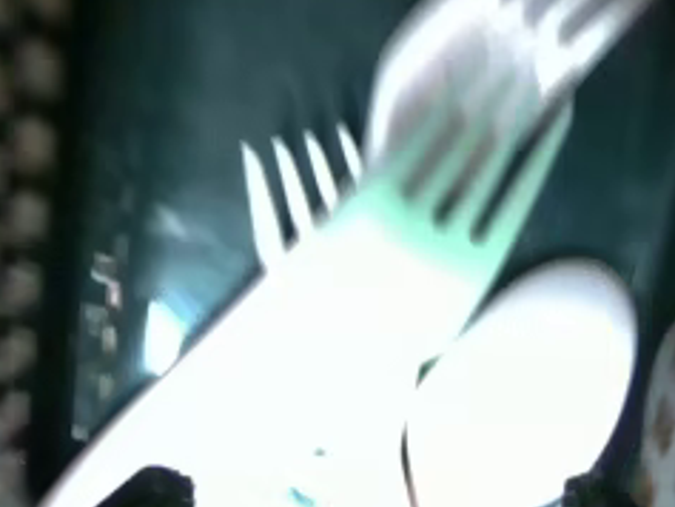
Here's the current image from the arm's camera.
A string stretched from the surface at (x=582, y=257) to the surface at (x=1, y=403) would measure 11 centimetres.
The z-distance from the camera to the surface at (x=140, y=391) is 18 centimetres.
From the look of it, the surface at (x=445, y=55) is 14 centimetres from the camera.
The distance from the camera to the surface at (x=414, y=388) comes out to 16 centimetres.
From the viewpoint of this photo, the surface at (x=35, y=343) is 17 centimetres away.
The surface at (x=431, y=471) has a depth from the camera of 17 centimetres.
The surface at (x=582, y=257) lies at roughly 16 centimetres from the camera.
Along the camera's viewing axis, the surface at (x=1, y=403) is 17 centimetres out.
